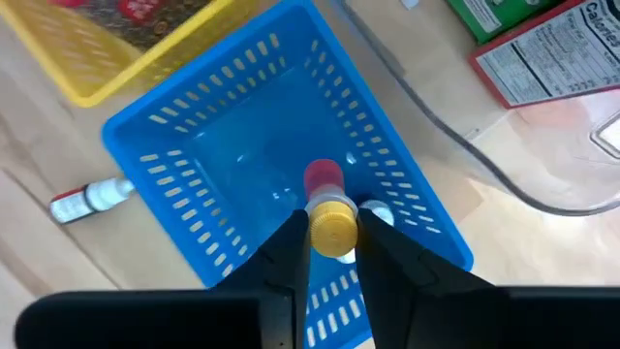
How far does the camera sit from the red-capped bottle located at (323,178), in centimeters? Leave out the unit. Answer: 14.5
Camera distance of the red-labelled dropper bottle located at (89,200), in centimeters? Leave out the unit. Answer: 18.1
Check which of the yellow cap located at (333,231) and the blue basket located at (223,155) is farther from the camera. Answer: blue basket
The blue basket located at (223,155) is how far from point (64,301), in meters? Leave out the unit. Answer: 0.166
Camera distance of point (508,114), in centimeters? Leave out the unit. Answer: 20.0
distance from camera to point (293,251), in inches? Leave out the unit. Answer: 2.9
